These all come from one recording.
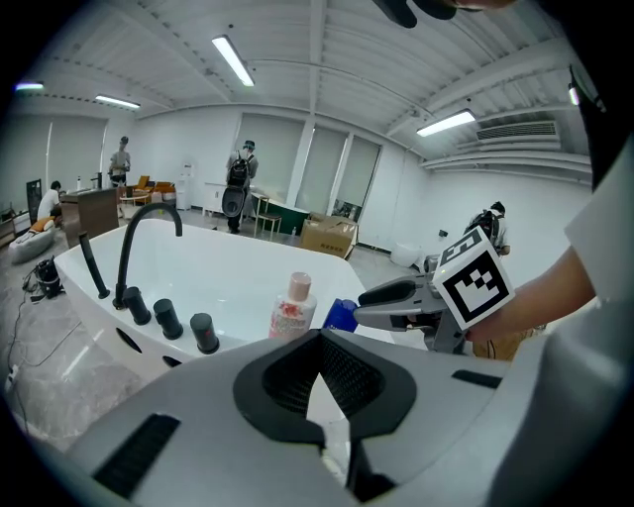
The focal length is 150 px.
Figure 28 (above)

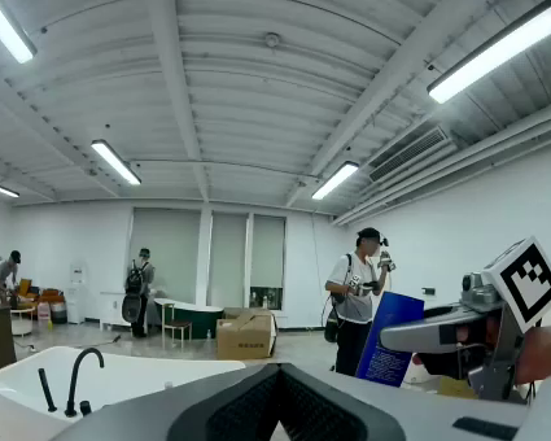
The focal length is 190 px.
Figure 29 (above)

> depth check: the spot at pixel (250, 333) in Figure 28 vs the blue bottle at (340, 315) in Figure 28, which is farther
spot at pixel (250, 333) in Figure 28
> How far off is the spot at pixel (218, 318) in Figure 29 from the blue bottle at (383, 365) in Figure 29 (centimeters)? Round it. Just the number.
358
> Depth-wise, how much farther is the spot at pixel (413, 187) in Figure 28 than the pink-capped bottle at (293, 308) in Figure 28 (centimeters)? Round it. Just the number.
311
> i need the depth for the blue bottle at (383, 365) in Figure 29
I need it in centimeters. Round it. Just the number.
15
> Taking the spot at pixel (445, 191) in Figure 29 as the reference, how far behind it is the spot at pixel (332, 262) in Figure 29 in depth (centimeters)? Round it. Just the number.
204
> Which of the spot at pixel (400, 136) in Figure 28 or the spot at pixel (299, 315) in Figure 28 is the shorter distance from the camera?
spot at pixel (299, 315) in Figure 28
